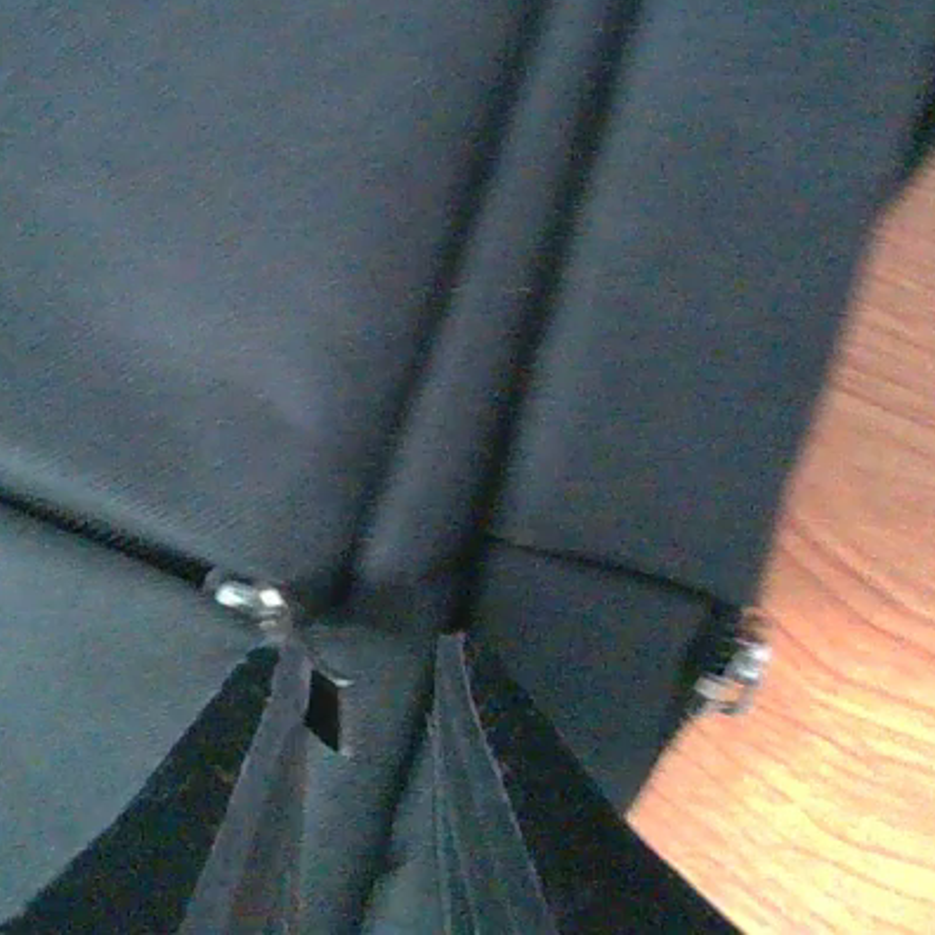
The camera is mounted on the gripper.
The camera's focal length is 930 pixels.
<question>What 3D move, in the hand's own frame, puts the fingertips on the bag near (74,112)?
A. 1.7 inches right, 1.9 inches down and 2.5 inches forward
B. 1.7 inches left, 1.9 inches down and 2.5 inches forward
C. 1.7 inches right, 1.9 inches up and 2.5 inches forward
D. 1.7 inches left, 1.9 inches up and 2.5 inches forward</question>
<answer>D</answer>
